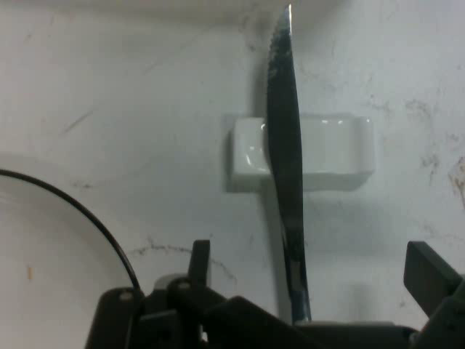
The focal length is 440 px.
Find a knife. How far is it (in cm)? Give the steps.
Pixel: (283, 123)
Edge pixels: (271, 165), (301, 163)
Apparent span = √((301 - 271)² + (165 - 163)²) = 30 px
Physical span ≈ 1.5 cm
Distance = focal length · physical span / apparent span = 440 · 1.5 / 30 = 22.0 cm
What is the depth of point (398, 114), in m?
0.246
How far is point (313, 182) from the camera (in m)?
0.228
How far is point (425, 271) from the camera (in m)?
0.150
